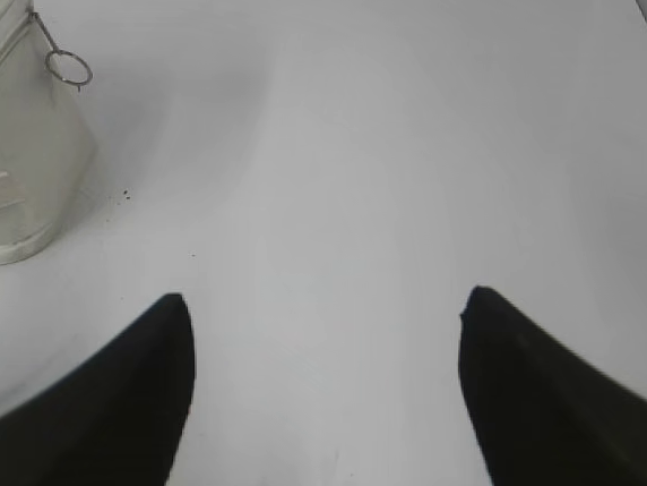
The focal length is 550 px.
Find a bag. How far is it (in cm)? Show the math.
Position in the image: (17, 161)
Opposite edges: (33, 2), (33, 254)
Apparent size = 254 - 2 = 252 px
True size ≈ 16.7 cm
Depth = focal length × true size / apparent size = 550 × 16.7 / 252 = 36.4 cm
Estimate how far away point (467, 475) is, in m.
0.316
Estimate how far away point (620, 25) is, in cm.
56.4
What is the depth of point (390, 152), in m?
0.457
